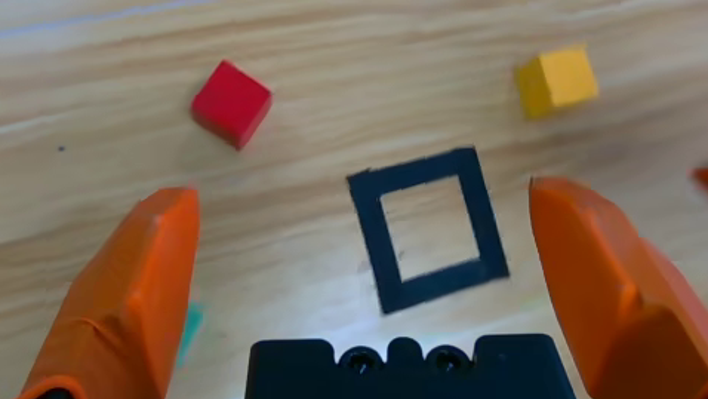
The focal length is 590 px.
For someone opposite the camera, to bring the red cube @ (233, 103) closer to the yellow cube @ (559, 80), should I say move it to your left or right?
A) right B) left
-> B) left
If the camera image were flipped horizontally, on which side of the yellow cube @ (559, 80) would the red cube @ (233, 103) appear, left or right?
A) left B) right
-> B) right
